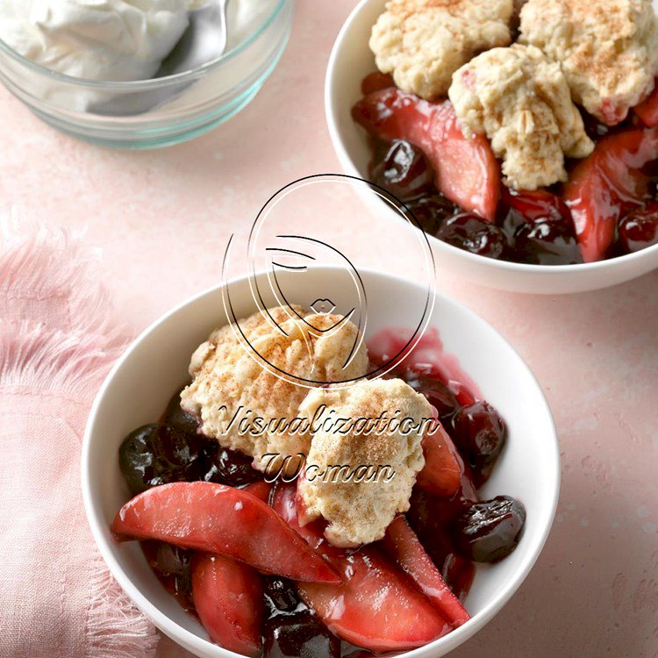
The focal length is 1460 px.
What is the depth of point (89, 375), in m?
0.452
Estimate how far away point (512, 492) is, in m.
0.418
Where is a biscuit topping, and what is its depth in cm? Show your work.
Pixel: (267, 389)
Endpoints: (200, 428), (351, 323)
Size in the image = √((351 - 200)² + (428 - 323)²) = 184 px
Real size ≈ 5.1 cm
Distance = focal length × real size / size in the image = 1460 × 5.1 / 184 = 40.5 cm
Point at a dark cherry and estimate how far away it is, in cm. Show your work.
Pixel: (479, 438)
Endpoints: (475, 402), (482, 482)
Size in the image = √((482 - 475)² + (482 - 402)²) = 80 px
Real size ≈ 2.3 cm
Distance = focal length × real size / size in the image = 1460 × 2.3 / 80 = 42.0 cm
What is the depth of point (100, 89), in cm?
47.2
